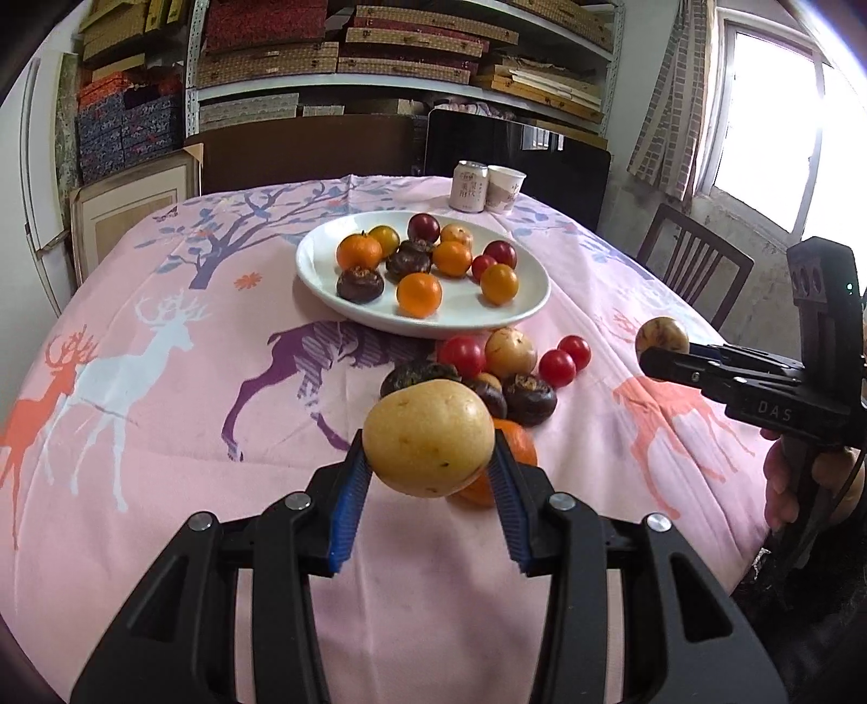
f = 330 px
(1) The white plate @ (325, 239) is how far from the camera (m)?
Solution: 0.343
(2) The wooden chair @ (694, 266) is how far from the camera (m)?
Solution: 0.735
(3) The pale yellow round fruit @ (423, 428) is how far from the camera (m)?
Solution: 0.093
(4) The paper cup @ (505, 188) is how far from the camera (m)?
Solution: 0.544
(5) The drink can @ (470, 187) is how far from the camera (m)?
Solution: 0.533
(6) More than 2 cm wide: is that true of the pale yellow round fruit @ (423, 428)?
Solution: yep
